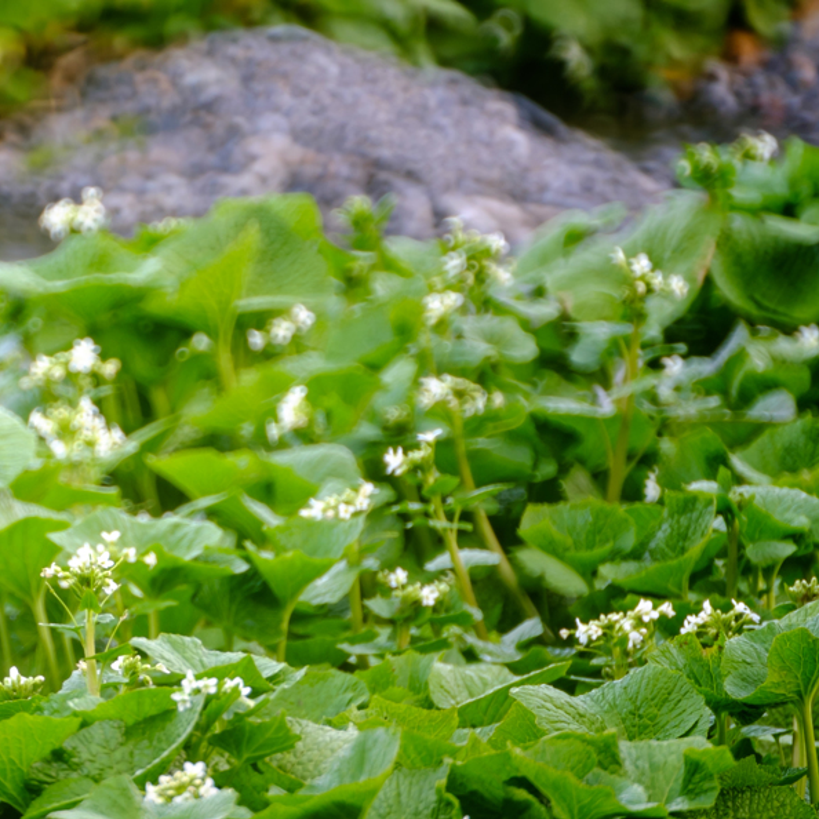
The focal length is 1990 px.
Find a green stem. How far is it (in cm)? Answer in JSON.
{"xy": [625, 421], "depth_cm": 165.8}
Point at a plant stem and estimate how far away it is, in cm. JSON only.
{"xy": [486, 523], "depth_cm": 160.6}
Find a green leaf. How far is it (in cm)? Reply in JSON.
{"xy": [622, 706], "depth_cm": 119.6}
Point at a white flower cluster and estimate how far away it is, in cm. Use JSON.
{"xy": [622, 625], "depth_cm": 129.6}
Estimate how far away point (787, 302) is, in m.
1.835
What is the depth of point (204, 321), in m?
1.883
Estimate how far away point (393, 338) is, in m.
1.843
